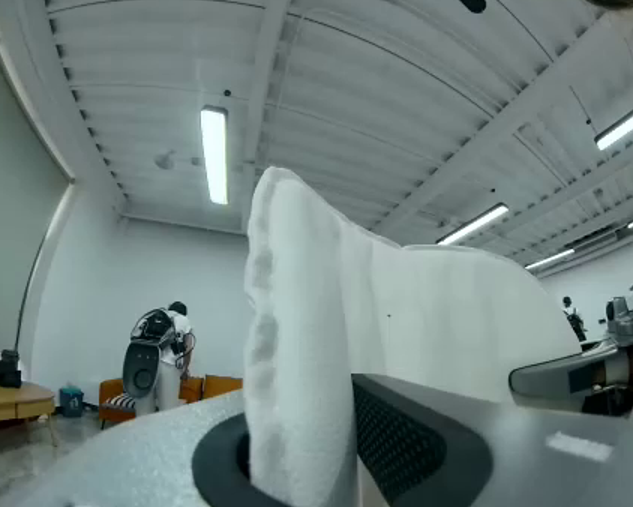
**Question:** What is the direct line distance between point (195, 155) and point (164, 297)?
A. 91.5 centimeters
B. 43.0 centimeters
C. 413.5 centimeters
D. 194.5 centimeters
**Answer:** D

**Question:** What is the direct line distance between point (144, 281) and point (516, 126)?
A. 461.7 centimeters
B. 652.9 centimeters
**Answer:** A

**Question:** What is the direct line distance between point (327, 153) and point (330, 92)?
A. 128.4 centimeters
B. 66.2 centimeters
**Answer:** B

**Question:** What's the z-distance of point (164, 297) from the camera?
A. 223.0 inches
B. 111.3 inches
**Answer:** B

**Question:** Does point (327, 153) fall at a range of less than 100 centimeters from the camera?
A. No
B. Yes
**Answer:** A

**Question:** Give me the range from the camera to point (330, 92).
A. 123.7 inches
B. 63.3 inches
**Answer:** B

